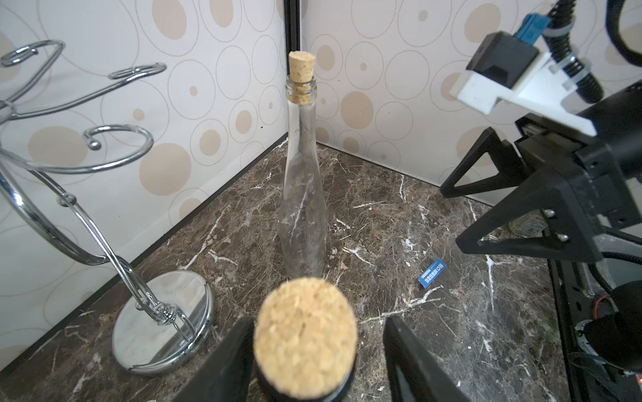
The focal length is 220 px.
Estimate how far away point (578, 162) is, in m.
0.14
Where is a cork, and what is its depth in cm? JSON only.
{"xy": [302, 59], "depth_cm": 18.5}
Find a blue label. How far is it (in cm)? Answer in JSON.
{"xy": [438, 265], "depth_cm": 43.8}
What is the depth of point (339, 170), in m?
0.63
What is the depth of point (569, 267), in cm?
45.1
